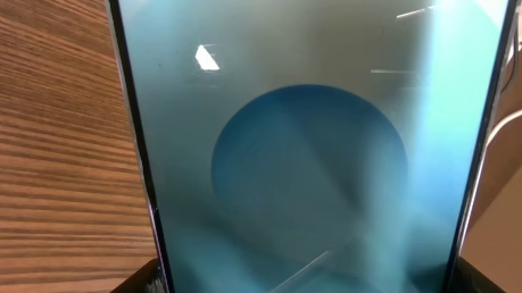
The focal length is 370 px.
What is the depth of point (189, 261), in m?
0.08
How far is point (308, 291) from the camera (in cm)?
8.6
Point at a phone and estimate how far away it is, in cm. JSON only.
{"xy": [312, 51], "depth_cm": 6.5}
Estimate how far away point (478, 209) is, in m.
0.70
